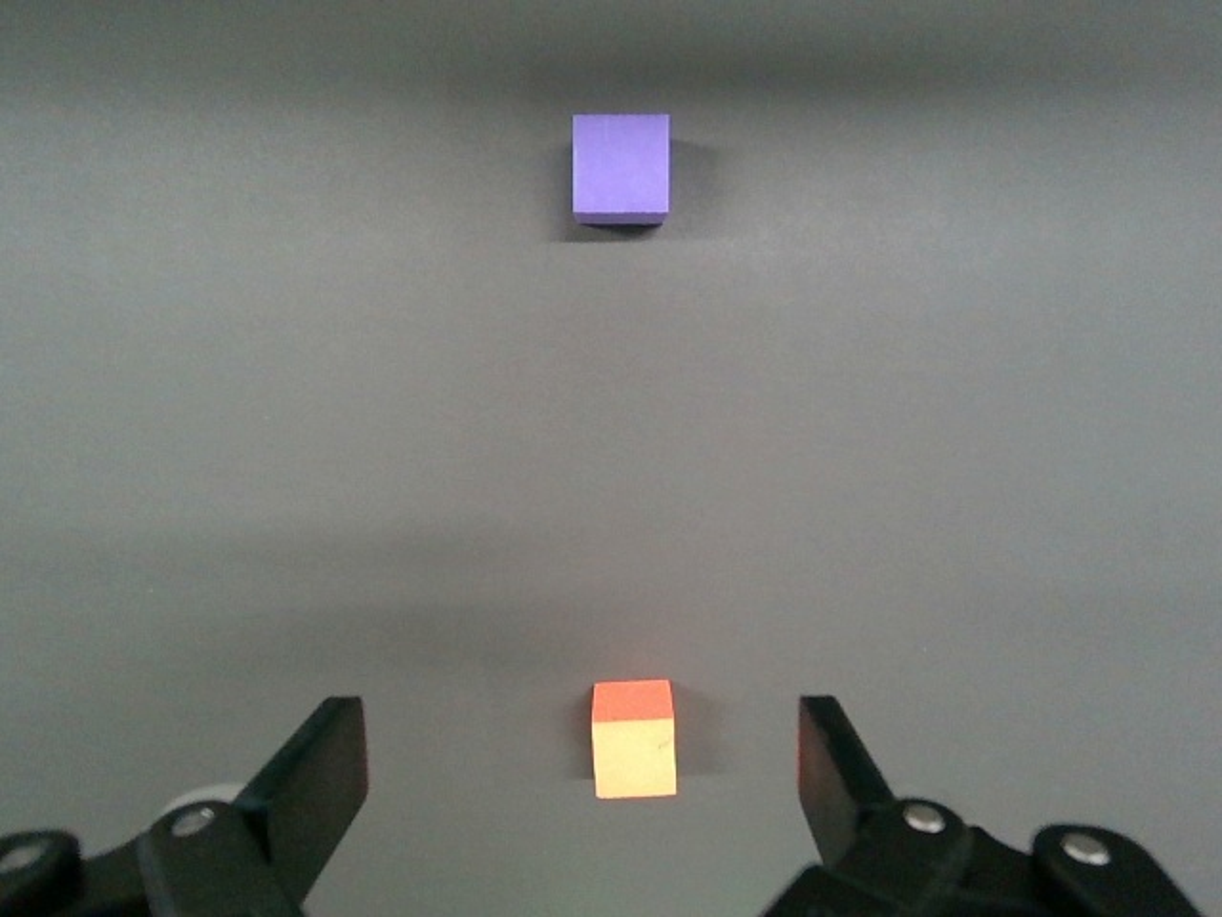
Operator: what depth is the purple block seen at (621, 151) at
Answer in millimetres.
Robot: About 469mm from the camera.
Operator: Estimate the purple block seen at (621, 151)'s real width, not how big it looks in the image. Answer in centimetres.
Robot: I'd estimate 6cm.
